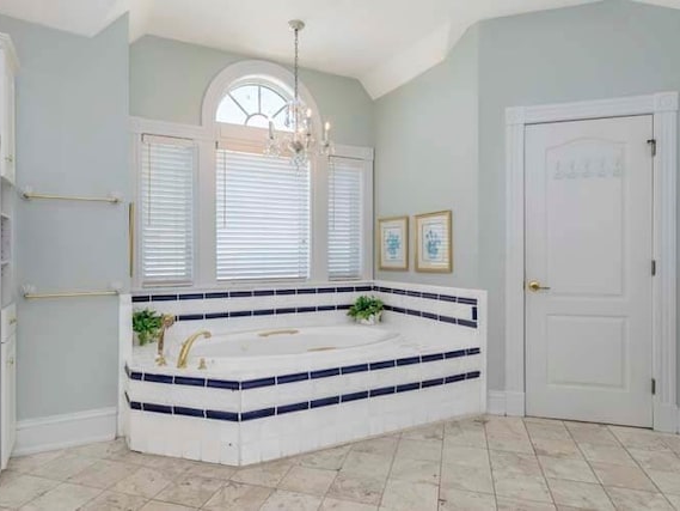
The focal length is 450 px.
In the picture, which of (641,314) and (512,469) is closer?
(512,469)

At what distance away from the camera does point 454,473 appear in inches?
93.4

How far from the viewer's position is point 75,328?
2.65 metres

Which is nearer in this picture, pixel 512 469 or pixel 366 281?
pixel 512 469

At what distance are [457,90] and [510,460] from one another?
2572 millimetres

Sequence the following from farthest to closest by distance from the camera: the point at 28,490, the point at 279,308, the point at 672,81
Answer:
the point at 279,308 > the point at 672,81 > the point at 28,490

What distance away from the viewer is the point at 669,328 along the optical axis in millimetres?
2940

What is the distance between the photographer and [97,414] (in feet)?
8.88

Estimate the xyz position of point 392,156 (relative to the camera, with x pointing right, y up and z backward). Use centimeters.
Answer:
(48, 91, -417)

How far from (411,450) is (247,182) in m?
2.45

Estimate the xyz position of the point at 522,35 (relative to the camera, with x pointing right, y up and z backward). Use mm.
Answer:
(1283, 1547, -3209)

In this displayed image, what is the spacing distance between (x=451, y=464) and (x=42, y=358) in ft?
7.86

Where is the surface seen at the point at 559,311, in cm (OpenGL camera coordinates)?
(152, -39, -317)

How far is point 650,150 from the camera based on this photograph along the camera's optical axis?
9.76ft

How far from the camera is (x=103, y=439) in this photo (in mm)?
2697

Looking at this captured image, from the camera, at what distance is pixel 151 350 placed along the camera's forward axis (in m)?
3.00

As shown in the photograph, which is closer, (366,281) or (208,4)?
(208,4)

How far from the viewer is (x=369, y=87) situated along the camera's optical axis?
431cm

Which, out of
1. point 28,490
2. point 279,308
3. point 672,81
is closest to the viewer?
point 28,490

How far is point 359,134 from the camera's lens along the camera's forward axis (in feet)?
14.2

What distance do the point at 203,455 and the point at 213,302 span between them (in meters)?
1.40

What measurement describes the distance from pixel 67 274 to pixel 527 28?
3.44 meters

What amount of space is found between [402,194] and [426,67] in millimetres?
1061
